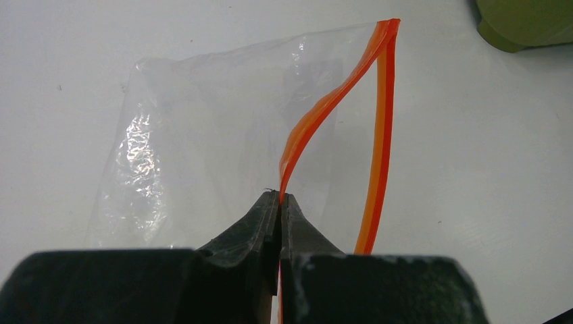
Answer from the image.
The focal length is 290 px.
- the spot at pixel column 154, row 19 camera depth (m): 0.384
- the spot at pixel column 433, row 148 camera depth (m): 0.372
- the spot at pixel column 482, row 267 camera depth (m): 0.340
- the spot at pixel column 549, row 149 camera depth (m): 0.385
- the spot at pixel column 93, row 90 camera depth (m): 0.353
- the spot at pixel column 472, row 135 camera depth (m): 0.381
